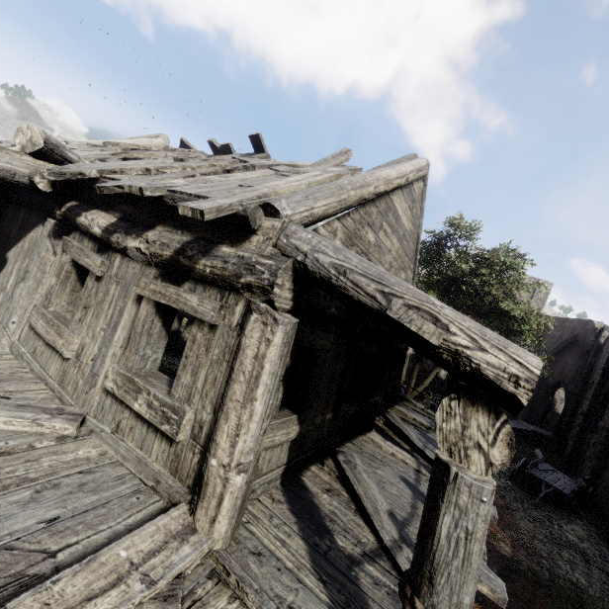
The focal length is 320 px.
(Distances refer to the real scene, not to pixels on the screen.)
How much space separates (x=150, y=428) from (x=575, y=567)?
12152mm

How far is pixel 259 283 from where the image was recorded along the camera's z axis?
306 cm

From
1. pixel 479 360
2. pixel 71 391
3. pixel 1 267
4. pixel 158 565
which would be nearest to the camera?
pixel 479 360

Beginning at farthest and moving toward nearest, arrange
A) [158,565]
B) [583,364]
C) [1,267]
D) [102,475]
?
1. [583,364]
2. [1,267]
3. [102,475]
4. [158,565]

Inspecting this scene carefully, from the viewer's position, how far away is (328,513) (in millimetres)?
4047

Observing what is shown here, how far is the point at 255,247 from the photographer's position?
3.30m

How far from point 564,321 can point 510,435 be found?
3153cm

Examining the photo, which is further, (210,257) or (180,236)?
(180,236)

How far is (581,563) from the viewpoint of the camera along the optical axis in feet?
29.9

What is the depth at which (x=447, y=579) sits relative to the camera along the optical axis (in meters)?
2.09

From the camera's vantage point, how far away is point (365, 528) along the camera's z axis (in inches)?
160

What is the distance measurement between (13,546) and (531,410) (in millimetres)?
33077

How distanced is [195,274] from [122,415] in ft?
6.26

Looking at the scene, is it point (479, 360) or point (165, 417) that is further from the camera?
point (165, 417)

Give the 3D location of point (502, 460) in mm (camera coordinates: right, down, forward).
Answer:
(1404, 1102, 2246)

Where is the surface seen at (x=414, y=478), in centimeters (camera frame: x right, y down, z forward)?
(209, 331, 600)

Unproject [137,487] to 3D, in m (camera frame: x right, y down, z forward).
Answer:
(-1.74, 1.91, 3.26)

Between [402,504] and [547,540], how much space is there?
8.71 metres

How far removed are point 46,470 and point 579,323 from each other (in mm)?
32708

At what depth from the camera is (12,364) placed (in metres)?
4.73

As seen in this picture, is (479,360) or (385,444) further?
(385,444)

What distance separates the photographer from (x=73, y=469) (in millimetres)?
3196

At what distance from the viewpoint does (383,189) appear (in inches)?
204
